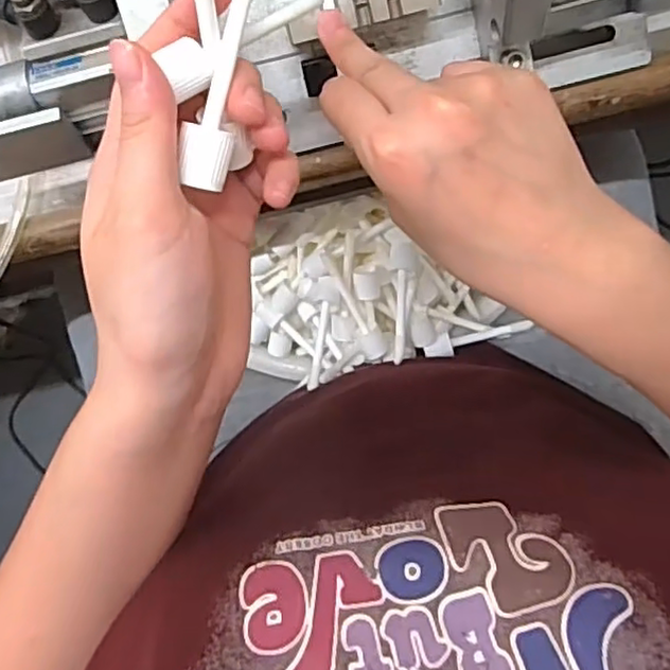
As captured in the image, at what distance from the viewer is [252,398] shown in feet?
1.726

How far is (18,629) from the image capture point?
0.272 metres

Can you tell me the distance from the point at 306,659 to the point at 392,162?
153mm

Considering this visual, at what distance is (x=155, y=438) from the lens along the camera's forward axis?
0.755ft

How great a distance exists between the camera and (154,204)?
19.7 cm

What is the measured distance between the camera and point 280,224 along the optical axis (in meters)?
0.503

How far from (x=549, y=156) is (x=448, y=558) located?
0.447ft

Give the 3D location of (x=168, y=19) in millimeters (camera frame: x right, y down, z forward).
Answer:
(-57, -108, 214)

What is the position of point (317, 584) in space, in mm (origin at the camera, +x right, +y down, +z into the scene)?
(-7, 74, 240)

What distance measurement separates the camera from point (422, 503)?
26.9 centimetres

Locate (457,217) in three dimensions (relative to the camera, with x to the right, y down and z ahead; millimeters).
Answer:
(42, -43, 239)

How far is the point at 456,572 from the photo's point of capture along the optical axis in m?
0.238

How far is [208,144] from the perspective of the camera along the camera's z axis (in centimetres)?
21.3

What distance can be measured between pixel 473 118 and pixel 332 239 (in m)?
0.273

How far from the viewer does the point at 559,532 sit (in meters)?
0.247
